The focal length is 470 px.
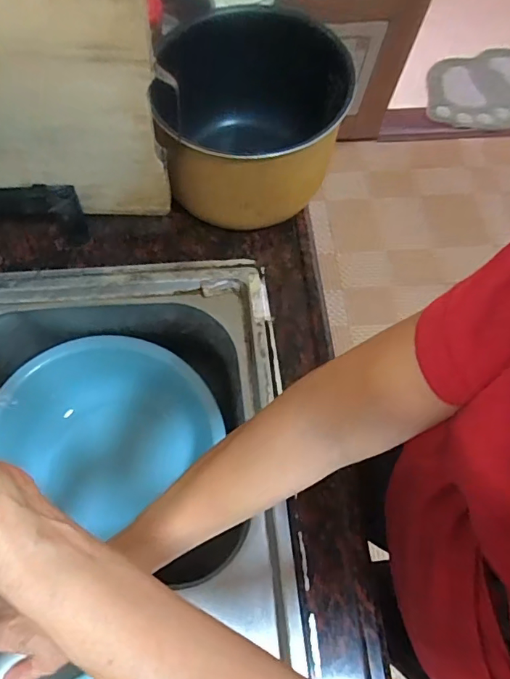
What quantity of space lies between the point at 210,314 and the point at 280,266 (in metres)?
0.111

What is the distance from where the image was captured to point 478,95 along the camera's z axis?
2176mm

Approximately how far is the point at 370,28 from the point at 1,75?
4.981 ft

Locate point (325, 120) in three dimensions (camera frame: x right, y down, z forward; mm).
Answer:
(84, -278, 663)

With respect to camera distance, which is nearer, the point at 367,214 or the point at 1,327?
the point at 1,327

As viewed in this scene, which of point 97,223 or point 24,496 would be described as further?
point 97,223

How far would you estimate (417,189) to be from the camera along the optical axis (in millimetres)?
1809

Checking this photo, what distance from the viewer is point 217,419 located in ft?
2.058

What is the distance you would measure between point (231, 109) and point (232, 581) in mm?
593

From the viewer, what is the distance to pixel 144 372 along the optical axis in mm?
684

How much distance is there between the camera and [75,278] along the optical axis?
0.590 metres

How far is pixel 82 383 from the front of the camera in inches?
26.13

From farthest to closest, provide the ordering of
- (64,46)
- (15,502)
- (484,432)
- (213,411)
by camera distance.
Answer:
(213,411) → (64,46) → (484,432) → (15,502)

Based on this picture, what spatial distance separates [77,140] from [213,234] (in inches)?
8.24

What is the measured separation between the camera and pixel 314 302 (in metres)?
0.617

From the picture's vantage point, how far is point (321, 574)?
0.475 metres

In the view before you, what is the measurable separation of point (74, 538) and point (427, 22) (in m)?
2.325

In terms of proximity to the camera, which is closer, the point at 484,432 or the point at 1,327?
the point at 484,432

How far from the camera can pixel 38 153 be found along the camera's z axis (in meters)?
0.496

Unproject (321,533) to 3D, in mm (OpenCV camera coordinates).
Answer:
(67, 212, 497)

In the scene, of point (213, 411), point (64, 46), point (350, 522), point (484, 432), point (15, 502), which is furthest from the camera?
point (213, 411)

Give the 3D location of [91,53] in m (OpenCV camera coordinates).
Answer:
(-0.135, -0.225, 0.390)

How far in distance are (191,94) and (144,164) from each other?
0.198 m
